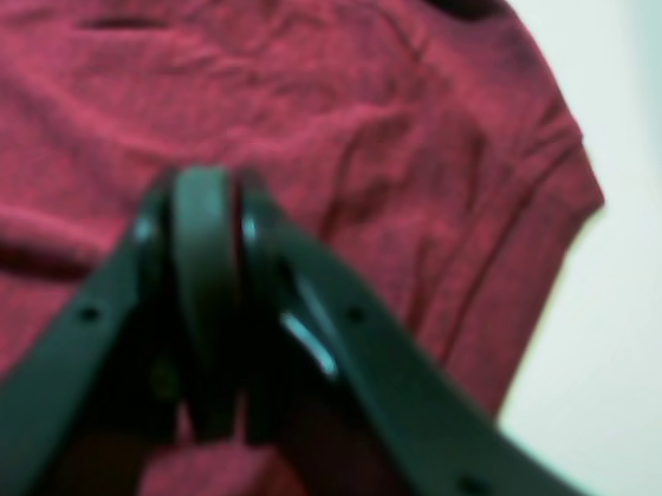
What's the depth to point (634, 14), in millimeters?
255 millimeters
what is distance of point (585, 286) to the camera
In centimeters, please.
19.6 centimeters
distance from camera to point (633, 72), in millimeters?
240 millimeters
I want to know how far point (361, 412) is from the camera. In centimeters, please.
6.9 centimeters
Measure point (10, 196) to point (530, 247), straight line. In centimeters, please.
15.3 centimeters
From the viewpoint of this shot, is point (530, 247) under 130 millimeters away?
no
